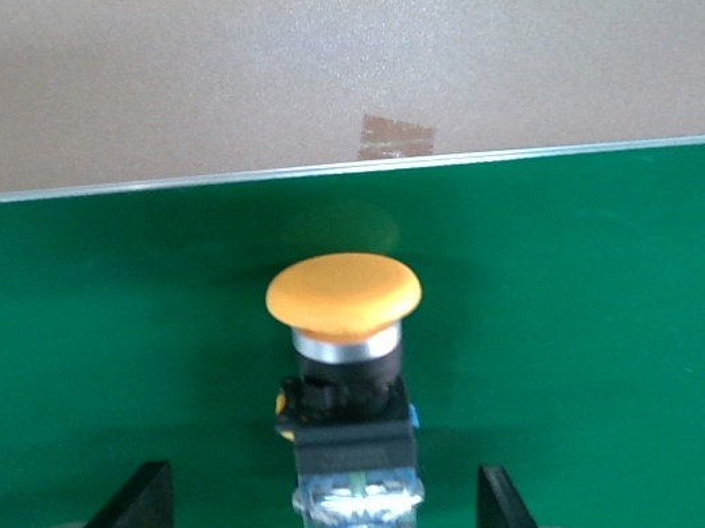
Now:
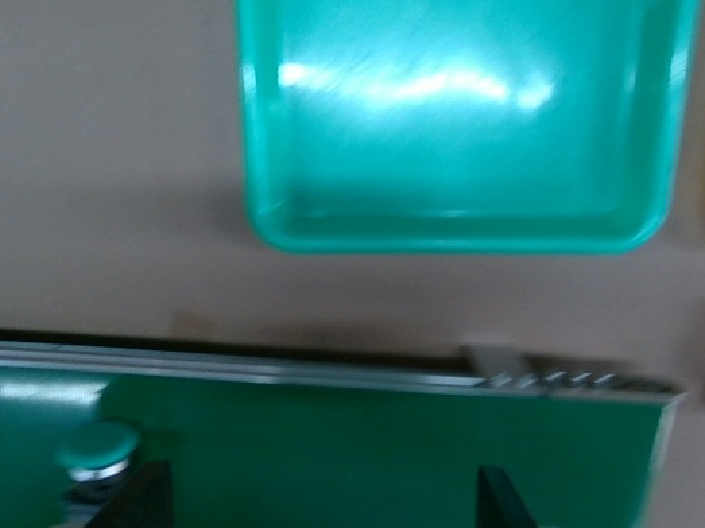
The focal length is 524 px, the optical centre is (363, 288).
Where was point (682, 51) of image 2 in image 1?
out of view
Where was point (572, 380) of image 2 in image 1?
out of view
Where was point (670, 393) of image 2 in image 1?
out of view
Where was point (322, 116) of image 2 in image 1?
out of view
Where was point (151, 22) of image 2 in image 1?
out of view
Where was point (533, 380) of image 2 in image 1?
out of view
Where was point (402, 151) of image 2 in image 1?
out of view
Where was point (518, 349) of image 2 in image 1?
out of view
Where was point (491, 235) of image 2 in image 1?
out of view
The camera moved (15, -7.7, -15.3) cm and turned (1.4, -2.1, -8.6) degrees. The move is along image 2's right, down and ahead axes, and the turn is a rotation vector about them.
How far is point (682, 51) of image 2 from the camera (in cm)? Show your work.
Match in image 1: out of view, so can't triangulate
Estimated depth ≈ 28.7 cm
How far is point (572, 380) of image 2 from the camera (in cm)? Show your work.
Match in image 1: out of view, so can't triangulate
Estimated depth ≈ 30.7 cm
